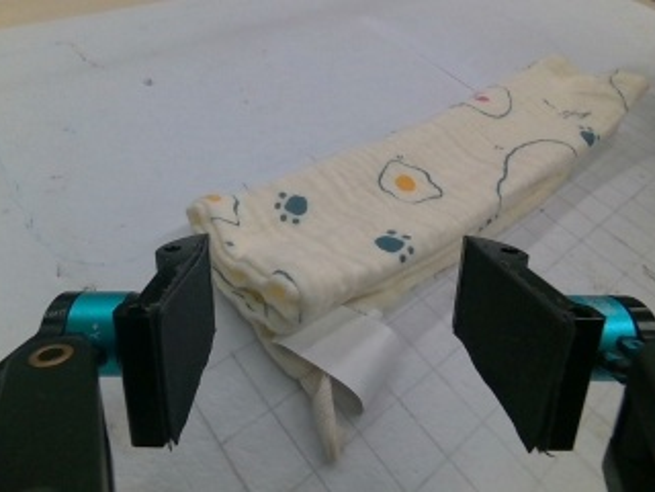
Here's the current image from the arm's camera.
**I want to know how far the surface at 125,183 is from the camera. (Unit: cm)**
20.0 centimetres

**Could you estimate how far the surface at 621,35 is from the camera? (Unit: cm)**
43.1 centimetres

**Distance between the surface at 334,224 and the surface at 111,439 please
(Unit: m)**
0.109 metres

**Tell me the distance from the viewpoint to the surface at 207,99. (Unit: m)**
0.252 metres

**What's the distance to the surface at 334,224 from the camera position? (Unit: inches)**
7.1 inches

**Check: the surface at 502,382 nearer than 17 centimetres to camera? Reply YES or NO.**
YES

